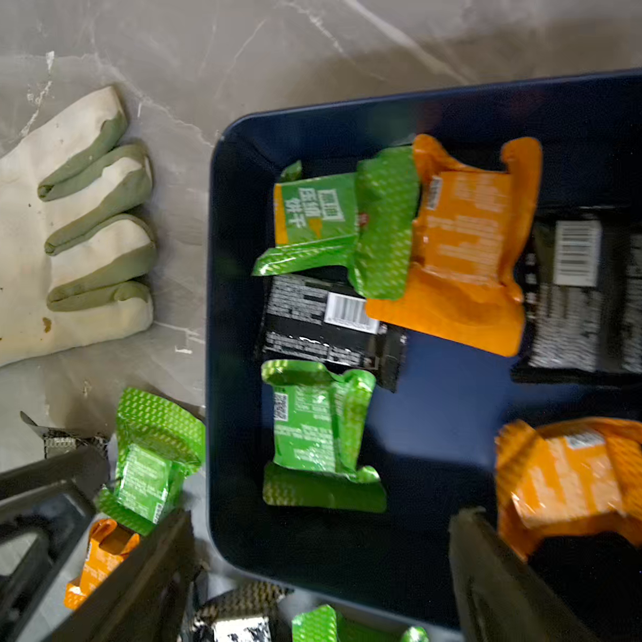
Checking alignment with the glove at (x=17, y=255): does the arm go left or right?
Left.
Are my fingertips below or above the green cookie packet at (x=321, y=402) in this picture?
Below.
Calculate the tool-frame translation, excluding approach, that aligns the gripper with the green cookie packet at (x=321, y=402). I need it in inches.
0.2 inches right; 1.1 inches down.
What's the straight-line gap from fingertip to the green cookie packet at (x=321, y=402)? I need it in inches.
Approx. 3.5 inches.
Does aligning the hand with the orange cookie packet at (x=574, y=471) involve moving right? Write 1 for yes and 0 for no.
1
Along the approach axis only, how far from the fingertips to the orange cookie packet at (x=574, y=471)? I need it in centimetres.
Approx. 4.8 centimetres.
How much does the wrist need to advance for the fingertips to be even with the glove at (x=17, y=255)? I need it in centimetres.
Approx. 18.2 centimetres.
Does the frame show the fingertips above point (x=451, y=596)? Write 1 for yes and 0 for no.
1.
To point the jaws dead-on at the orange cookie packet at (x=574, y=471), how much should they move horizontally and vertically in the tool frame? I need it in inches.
4.3 inches right; 1.3 inches down.
